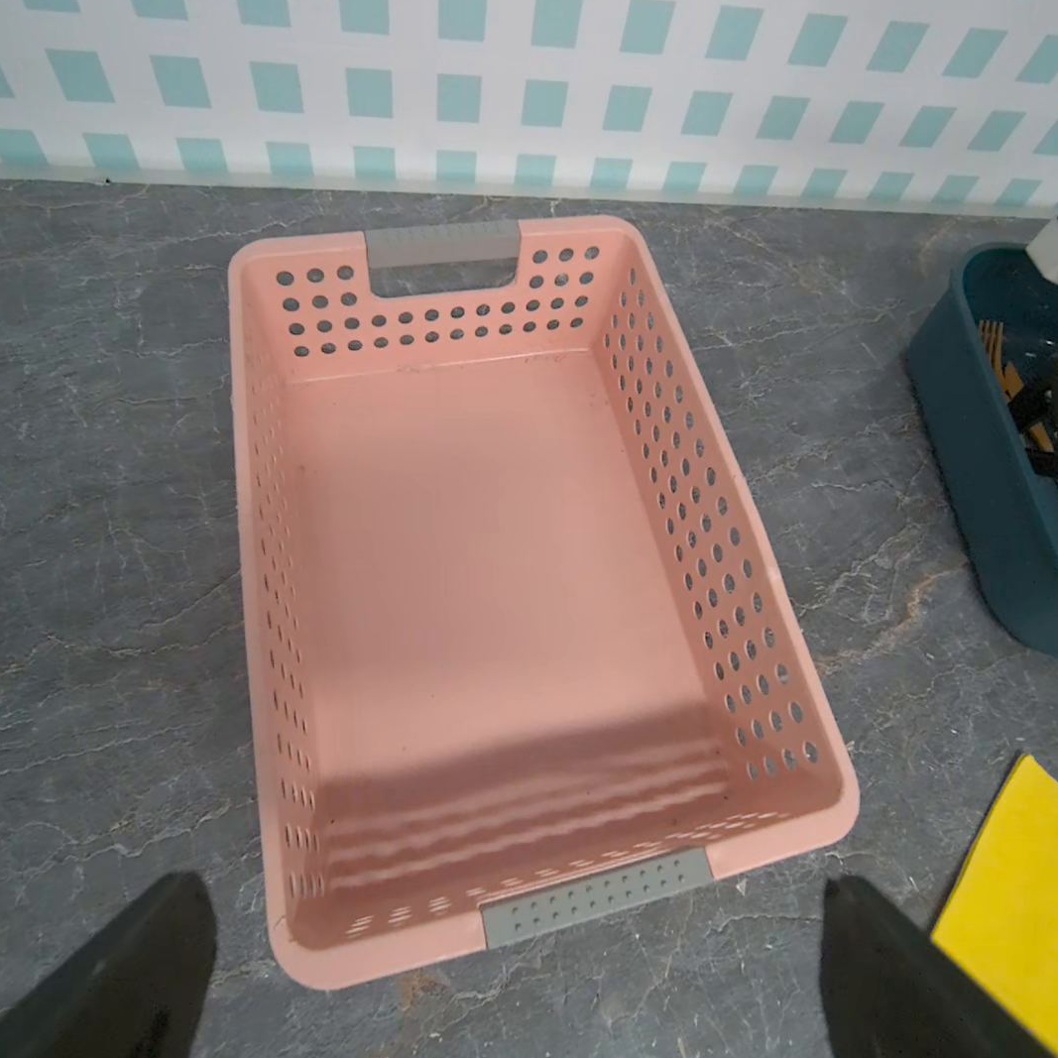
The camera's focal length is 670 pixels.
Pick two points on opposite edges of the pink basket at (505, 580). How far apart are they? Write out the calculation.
Physical span ≈ 29.9 cm
Edges: (395, 228), (580, 922)
Span in pixels = √((580 - 395)² + (922 - 228)²) = 718 px
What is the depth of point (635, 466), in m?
0.383
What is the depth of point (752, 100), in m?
0.484
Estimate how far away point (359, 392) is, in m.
0.389
